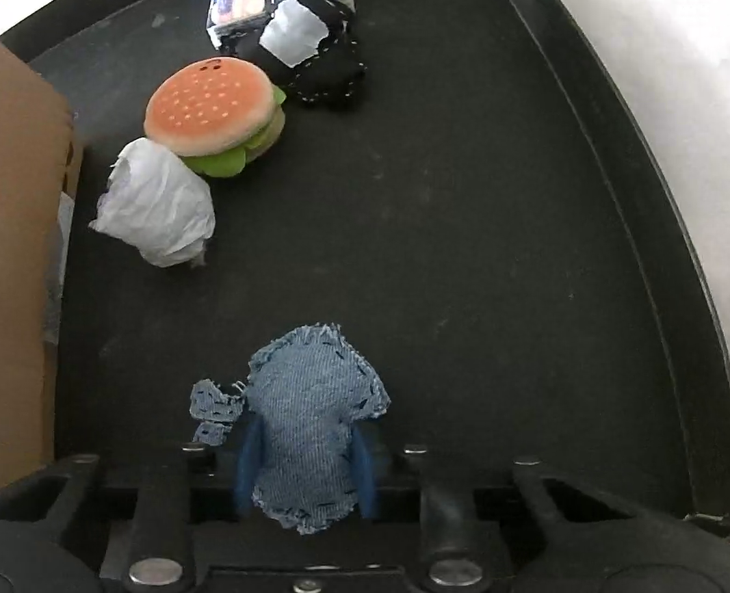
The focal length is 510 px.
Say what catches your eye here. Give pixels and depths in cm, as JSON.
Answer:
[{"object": "denim toy", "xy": [311, 419], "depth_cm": 12.5}]

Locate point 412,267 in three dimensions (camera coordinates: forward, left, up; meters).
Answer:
(0.169, -0.016, 0.010)

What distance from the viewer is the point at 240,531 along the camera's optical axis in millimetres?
148

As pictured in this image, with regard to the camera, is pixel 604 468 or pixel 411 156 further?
pixel 411 156

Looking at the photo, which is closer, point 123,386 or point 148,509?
point 148,509

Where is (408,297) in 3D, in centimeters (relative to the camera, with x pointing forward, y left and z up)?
(16.6, -1.4, 0.0)

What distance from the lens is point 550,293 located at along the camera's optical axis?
0.159 m

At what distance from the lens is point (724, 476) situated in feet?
0.387

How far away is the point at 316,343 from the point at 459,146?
0.096 m

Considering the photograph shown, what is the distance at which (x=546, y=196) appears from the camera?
0.558 feet

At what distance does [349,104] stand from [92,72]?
163 millimetres

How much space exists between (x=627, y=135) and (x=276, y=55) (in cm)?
14.1

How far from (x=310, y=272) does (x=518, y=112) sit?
10.2 centimetres

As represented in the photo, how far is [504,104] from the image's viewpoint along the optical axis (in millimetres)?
186

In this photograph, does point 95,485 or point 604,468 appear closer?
point 95,485

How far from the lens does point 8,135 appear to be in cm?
15.6

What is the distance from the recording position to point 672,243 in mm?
137

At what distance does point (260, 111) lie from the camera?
0.580 ft
